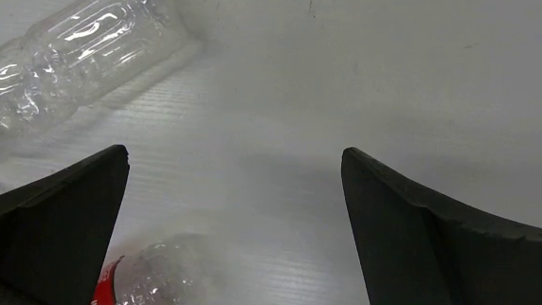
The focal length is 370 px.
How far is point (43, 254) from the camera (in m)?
0.088
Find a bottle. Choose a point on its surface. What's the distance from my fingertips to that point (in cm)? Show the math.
Where the fingertips would meet: at (232, 155), depth ~ 14.9 cm
Bottle: at (6, 107), depth ~ 27.5 cm
Forward = object depth - fingertip depth = 27.5 - 14.9 = 12.6 cm
Right of the fingertips ~ -17.4 cm
Down from the fingertips ~ -1.9 cm
Straight-line distance = sqrt(forward**2 + right**2 + down**2) = sqrt(12.6**2 + (-17.4)**2 + (-1.9)**2) = 21.6 cm
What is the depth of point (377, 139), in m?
0.277
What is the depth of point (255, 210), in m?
0.278
